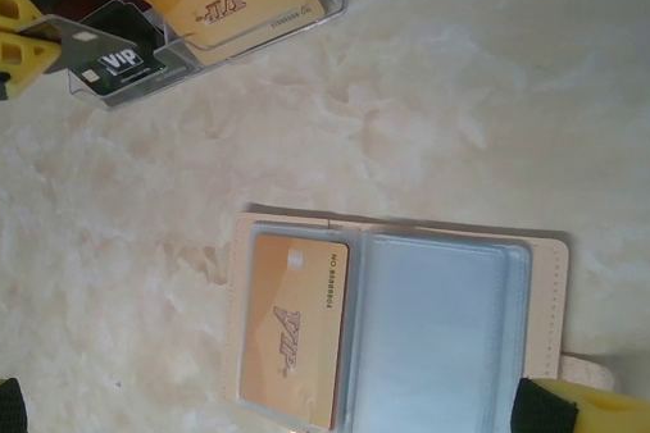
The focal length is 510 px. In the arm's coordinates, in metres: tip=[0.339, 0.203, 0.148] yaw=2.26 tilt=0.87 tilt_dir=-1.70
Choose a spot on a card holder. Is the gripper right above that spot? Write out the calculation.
Card holder: at (441, 351)
Where the gripper would land: (480, 340)
Offset right in the image ≈ -0.016 m
Offset up in the image ≈ -0.005 m
Image right, in the arm's axes = (cos(yaw), sin(yaw)) = (cos(2.26), sin(2.26)) = (-0.636, 0.772)
Image up, in the arm's axes = (-sin(yaw), cos(yaw)) = (-0.772, -0.636)
Move = offset right × image right + offset up × image up = -0.016 × (-0.636, 0.772) + (-0.005) × (-0.772, -0.636) = (0.014, -0.009) m
New position = tip + move = (0.339, 0.203) + (0.014, -0.009) = (0.353, 0.194) m
Distance to move = √(0.014² + (-0.009)²) = 0.017 m
Lined up (within 0.02 m)? 0.017 < 0.02, so yes
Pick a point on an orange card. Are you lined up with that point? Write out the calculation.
Orange card: at (296, 331)
Where the gripper would land: (480, 340)
Offset right in the image ≈ -0.085 m
Offset up in the image ≈ 0.000 m
Image right, in the arm's axes = (cos(yaw), sin(yaw)) = (cos(2.26), sin(2.26)) = (-0.636, 0.772)
Image up, in the arm's axes = (-sin(yaw), cos(yaw)) = (-0.772, -0.636)
Move = offset right × image right + offset up × image up = -0.085 × (-0.636, 0.772) + 0.000 × (-0.772, -0.636) = (0.054, -0.066) m
New position = tip + move = (0.339, 0.203) + (0.054, -0.066) = (0.393, 0.137) m
Distance to move = √(0.054² + (-0.066)²) = 0.085 m
Lined up (within 0.02 m)? 0.085 ≥ 0.02, so no
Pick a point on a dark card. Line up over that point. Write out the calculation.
Dark card: at (119, 62)
Where the gripper would land: (480, 340)
Offset right in the image ≈ -0.201 m
Offset up in the image ≈ 0.162 m
Image right, in the arm's axes = (cos(yaw), sin(yaw)) = (cos(2.26), sin(2.26)) = (-0.636, 0.772)
Image up, in the arm's axes = (-sin(yaw), cos(yaw)) = (-0.772, -0.636)
Move = offset right × image right + offset up × image up = -0.201 × (-0.636, 0.772) + 0.162 × (-0.772, -0.636) = (0.003, -0.258) m
New position = tip + move = (0.339, 0.203) + (0.003, -0.258) = (0.342, -0.055) m
Distance to move = √(0.003² + (-0.258)²) = 0.258 m
Lined up already (within 0.02 m)? 0.258 ≥ 0.02, so no
